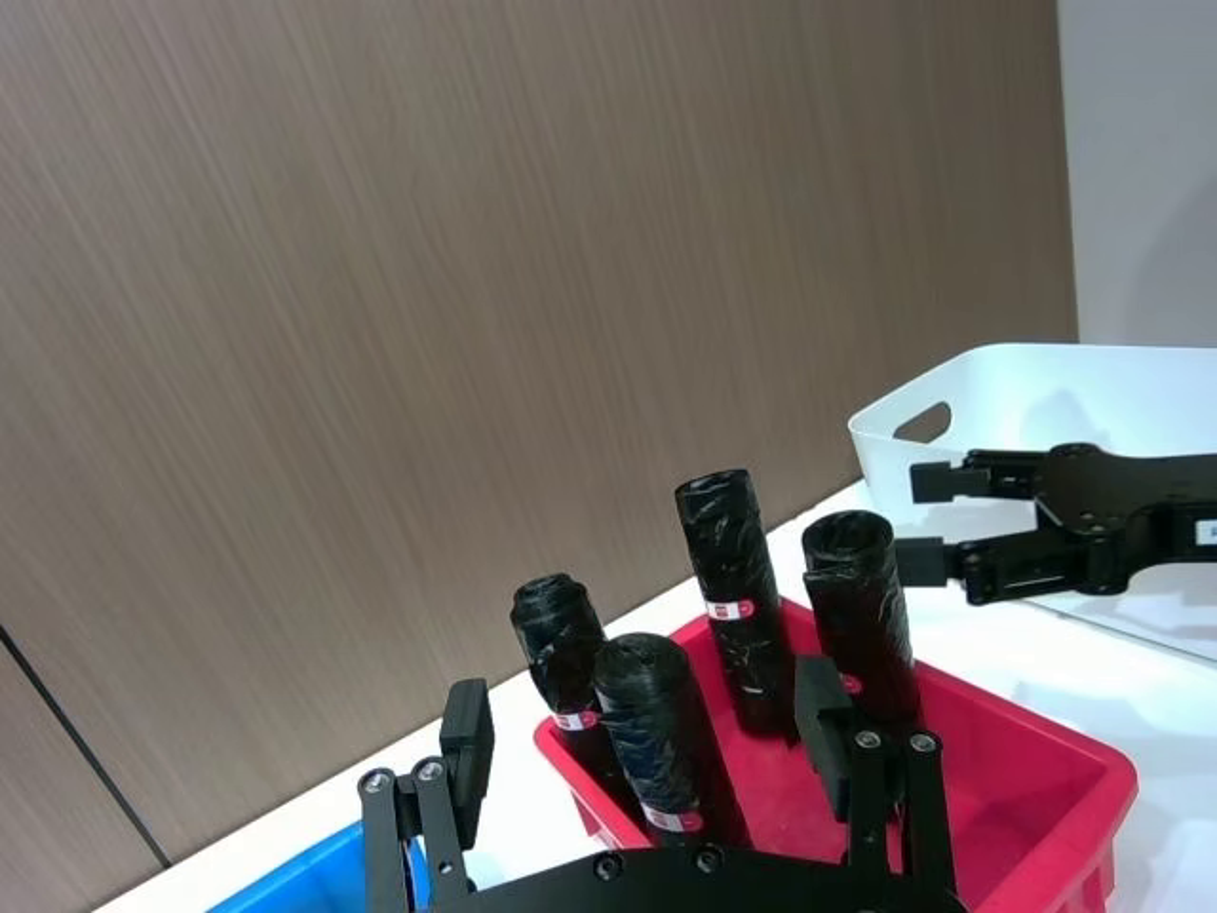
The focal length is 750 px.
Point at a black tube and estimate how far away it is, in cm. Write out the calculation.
Pixel: (656, 718)
Edges: (620, 762), (712, 731)
Size in pixels = √((712 − 620)² + (762 − 731)²) = 97 px
True size ≈ 3.9 cm
Distance = focal length × true size / size in pixels = 750 × 3.9 / 97 = 30.2 cm
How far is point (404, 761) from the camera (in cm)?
54.7
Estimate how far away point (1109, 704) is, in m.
0.412
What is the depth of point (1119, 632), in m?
0.454
